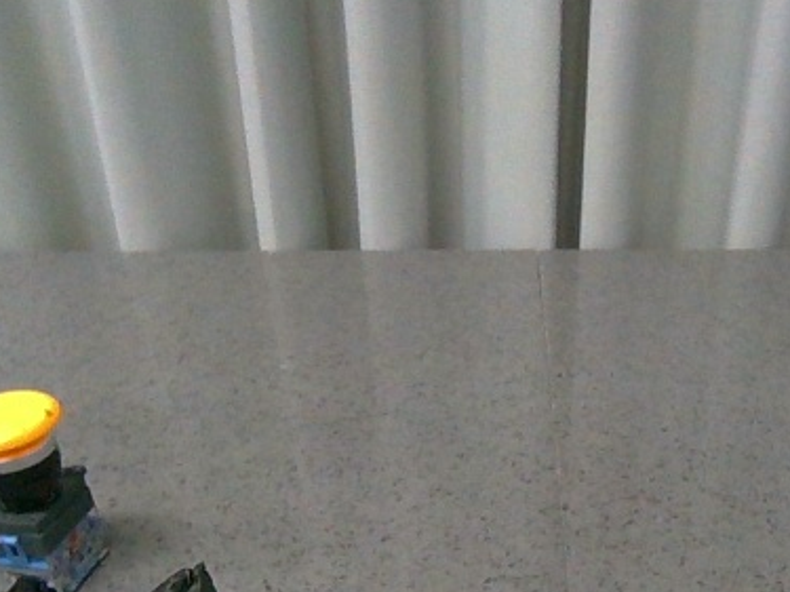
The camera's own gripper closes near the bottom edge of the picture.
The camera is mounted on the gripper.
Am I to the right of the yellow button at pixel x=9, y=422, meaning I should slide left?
Yep

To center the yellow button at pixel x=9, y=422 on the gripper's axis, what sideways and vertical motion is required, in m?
left 0.169 / down 0.085

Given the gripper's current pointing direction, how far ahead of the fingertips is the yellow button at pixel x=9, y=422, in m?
0.175

